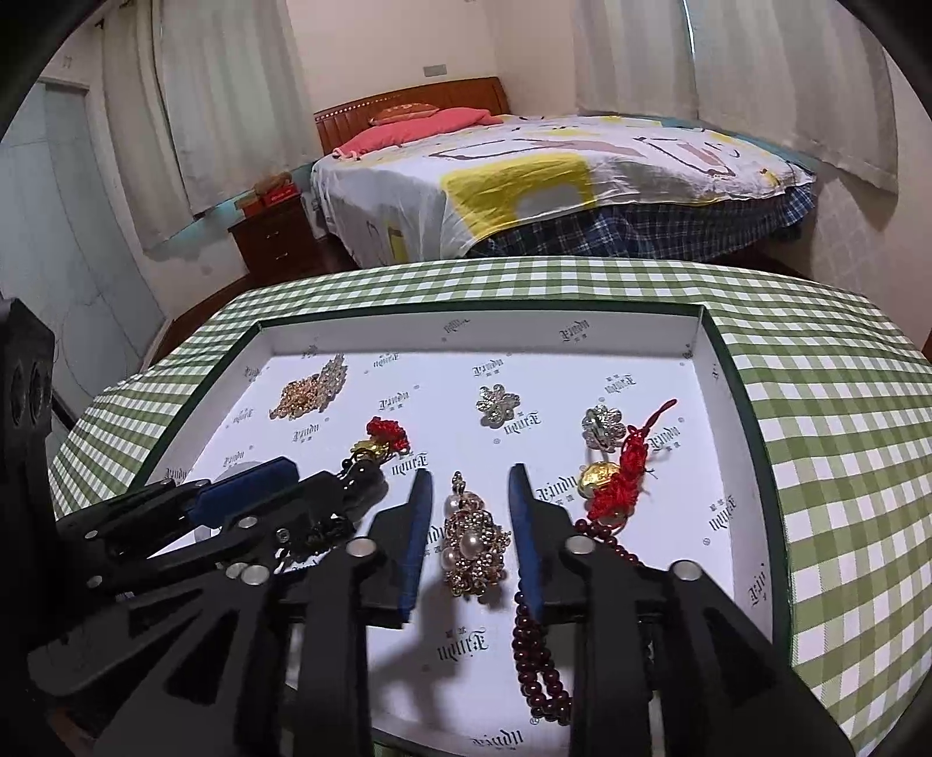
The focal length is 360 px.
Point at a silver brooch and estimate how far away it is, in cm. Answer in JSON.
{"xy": [603, 427], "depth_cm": 15.2}
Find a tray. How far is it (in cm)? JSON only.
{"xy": [444, 692], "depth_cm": 9.3}
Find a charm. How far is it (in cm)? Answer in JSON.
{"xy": [496, 406], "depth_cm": 18.8}
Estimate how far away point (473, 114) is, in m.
1.62
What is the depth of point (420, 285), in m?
0.35
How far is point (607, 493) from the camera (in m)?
0.13
